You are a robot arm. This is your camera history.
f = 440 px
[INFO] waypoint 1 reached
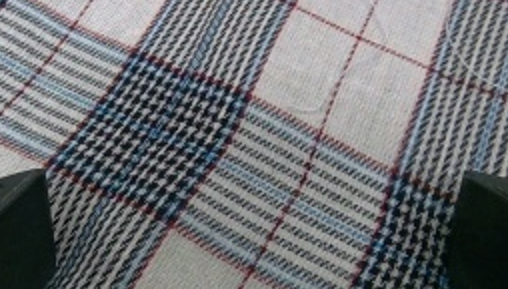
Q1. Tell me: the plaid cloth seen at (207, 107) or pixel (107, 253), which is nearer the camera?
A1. Pixel (107, 253).

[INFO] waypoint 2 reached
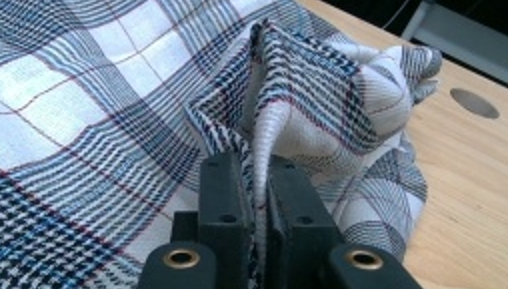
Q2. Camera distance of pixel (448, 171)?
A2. 33.3 centimetres.

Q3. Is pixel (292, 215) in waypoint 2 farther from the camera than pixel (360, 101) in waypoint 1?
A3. No.

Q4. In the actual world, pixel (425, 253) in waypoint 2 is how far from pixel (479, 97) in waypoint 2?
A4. 27.4 centimetres.

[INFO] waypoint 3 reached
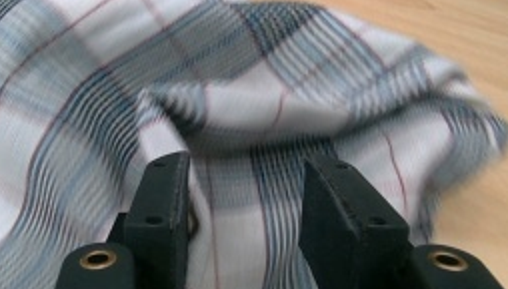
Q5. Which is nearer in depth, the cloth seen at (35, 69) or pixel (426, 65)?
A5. The cloth seen at (35, 69).

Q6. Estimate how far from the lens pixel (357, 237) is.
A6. 7.5 centimetres.

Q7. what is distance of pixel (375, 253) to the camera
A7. 7.4 centimetres.

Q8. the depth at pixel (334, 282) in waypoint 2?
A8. 6.8 centimetres.

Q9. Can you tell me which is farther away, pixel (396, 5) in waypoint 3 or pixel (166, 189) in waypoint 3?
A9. Pixel (396, 5) in waypoint 3.

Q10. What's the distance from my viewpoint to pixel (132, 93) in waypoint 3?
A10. 16.7 centimetres.

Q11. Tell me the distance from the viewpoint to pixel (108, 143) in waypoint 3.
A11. 16.1 centimetres.

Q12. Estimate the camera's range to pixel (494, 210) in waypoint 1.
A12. 8.4 centimetres.

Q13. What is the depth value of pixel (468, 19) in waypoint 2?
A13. 173.7 centimetres.

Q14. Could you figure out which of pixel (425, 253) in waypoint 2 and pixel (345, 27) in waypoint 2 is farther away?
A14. Pixel (345, 27) in waypoint 2.

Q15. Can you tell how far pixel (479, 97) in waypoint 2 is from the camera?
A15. 46.8 centimetres.

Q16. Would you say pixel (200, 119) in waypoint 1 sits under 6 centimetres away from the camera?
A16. No.

